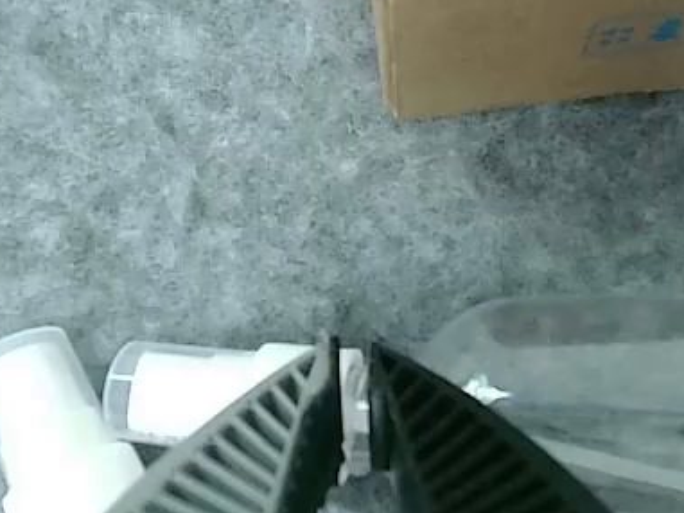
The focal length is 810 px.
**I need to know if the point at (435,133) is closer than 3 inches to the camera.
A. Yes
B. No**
B

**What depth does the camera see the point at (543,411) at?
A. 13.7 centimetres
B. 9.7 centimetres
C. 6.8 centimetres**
A

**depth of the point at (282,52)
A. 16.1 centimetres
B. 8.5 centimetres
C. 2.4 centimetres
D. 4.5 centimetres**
A

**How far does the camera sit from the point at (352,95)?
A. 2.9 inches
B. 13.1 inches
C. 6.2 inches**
C

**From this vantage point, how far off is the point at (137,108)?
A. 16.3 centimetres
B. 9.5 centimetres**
A

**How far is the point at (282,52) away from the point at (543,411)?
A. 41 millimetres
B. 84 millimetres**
B

